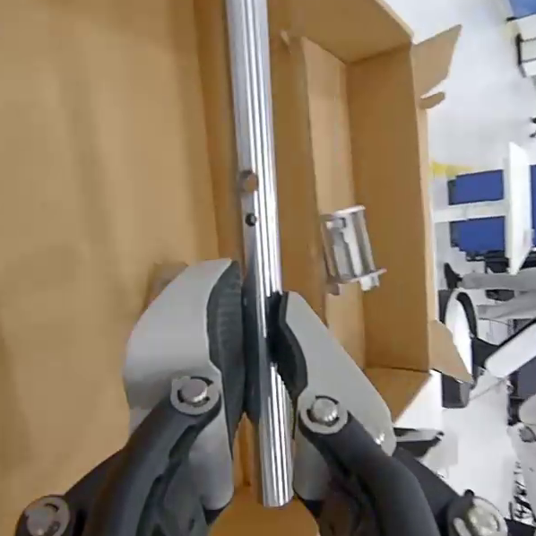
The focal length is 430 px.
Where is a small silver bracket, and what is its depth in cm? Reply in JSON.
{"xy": [348, 252], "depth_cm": 32.6}
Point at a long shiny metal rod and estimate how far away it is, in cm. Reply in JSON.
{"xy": [248, 91], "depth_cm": 12.1}
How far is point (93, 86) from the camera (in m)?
0.19
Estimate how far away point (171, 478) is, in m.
0.08
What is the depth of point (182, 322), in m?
0.10
